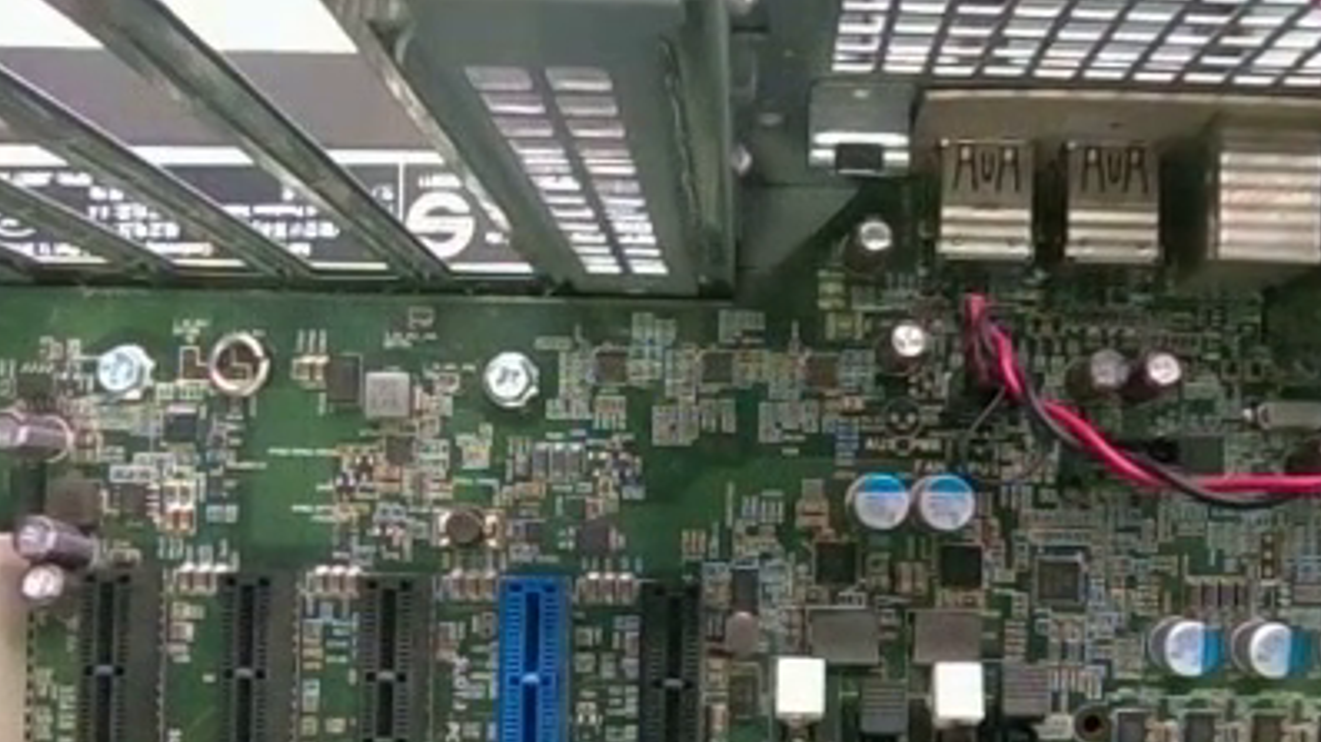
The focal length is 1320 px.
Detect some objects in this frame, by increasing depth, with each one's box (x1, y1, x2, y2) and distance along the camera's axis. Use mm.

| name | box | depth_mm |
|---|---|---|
| cylindrical capacitor | [13, 516, 100, 572] | 189 |
| cylindrical capacitor | [912, 472, 978, 536] | 192 |
| cylindrical capacitor | [845, 472, 912, 532] | 194 |
| cylindrical capacitor | [1228, 619, 1298, 682] | 194 |
| cylindrical capacitor | [1145, 616, 1218, 679] | 194 |

